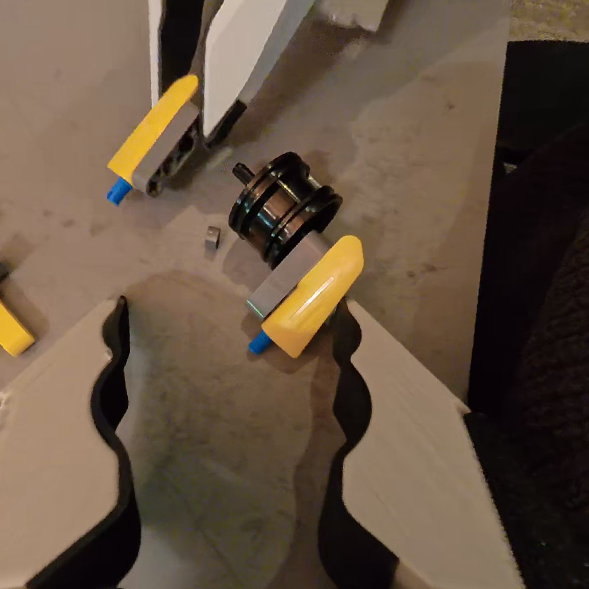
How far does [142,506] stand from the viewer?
12.6 centimetres

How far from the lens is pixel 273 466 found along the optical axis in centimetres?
13.8

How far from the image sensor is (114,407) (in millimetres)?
92

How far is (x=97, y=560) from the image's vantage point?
0.193 ft

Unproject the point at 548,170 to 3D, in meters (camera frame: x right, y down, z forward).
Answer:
(0.093, -0.043, 0.197)

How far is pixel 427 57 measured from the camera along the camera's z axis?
0.20m

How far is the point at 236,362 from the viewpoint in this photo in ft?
0.48

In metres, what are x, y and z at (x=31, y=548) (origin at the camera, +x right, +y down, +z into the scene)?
(-0.038, 0.037, 0.057)

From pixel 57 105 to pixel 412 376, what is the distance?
15.5 cm

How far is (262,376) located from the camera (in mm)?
147

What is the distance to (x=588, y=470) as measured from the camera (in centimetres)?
11.1

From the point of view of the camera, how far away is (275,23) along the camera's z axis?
134 mm

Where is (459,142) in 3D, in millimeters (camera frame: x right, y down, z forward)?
(59, -54, 192)
